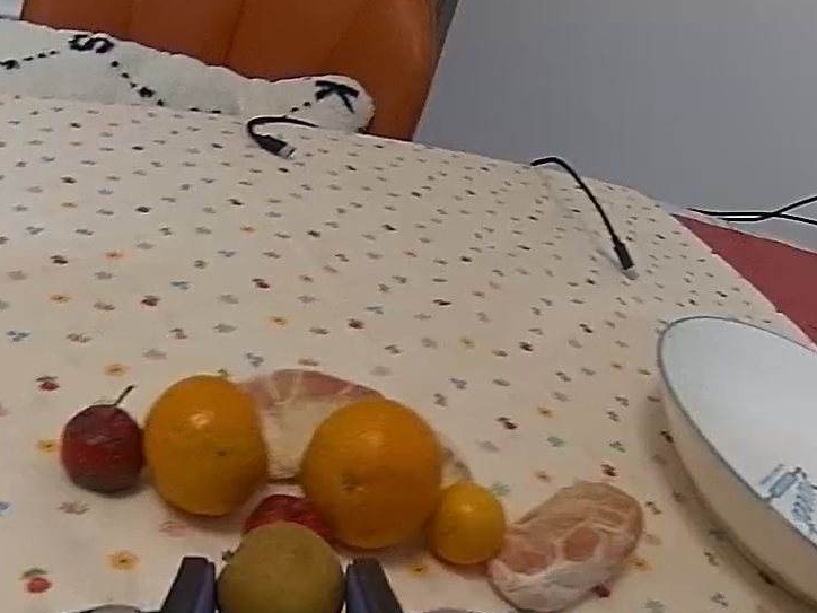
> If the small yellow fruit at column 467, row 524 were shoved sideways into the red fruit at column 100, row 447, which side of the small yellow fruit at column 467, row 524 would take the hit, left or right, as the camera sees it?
left
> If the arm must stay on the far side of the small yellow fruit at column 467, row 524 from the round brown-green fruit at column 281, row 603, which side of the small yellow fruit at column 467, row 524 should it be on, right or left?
right
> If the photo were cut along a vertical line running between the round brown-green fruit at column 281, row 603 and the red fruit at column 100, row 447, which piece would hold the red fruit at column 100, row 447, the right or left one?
left
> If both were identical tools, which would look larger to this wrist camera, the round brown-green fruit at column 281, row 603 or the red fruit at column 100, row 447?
the round brown-green fruit
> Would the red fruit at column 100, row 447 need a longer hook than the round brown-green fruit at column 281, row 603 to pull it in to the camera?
yes
